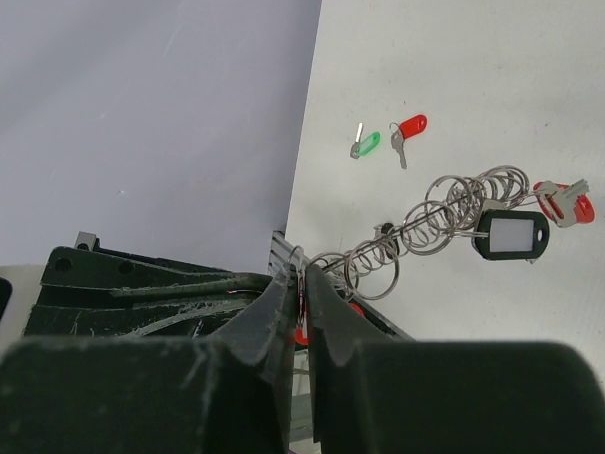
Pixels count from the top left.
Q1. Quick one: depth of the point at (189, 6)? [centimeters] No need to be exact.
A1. Estimated at 67 cm.

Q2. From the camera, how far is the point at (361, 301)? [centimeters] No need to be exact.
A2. Around 55 cm.

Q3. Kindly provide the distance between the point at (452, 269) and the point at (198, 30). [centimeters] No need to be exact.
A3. ~59 cm

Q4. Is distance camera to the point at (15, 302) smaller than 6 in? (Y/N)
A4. N.

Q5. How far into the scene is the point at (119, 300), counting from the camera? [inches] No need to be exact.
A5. Maybe 7 in.

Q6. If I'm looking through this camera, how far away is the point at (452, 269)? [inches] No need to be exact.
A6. Its depth is about 16 in.

